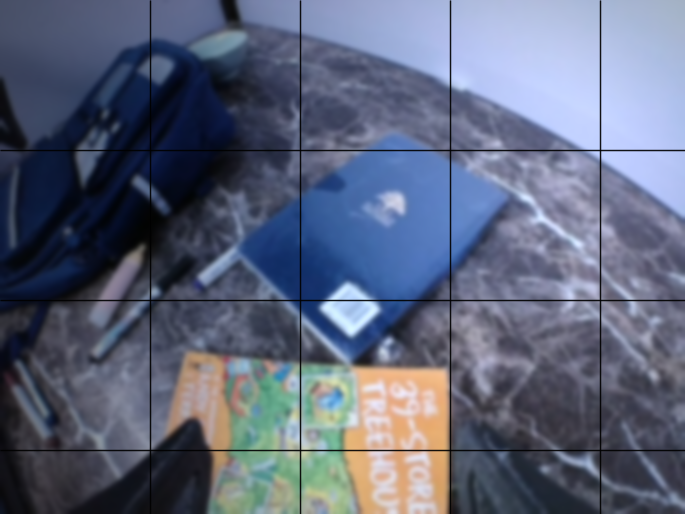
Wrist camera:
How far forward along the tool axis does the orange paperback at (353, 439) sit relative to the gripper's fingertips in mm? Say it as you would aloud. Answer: eighty-four millimetres
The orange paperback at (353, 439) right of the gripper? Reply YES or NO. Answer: YES
